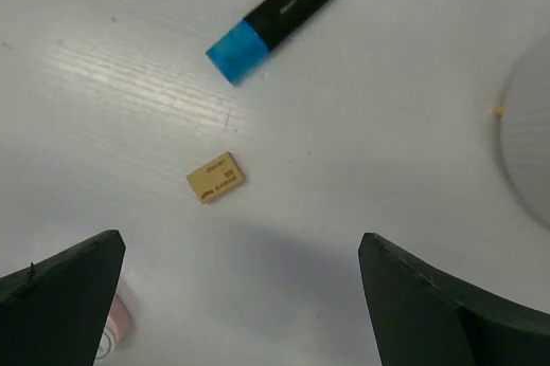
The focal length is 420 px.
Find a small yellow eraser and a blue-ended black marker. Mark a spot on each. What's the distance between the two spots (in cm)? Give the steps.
Small yellow eraser: at (218, 176), depth ≈ 27.1 cm
Blue-ended black marker: at (294, 3), depth ≈ 25.6 cm
Offset across the image ≈ 11.6 cm
Depth offset = 27.1 - 25.6 = 1.5 cm
Distance = sqrt(offset across the image^2 + depth offset^2) = sqrt(11.6^2 + 1.5^2) = 11.7 cm
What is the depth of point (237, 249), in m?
0.286
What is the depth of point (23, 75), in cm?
28.2
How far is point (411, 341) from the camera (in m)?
0.100
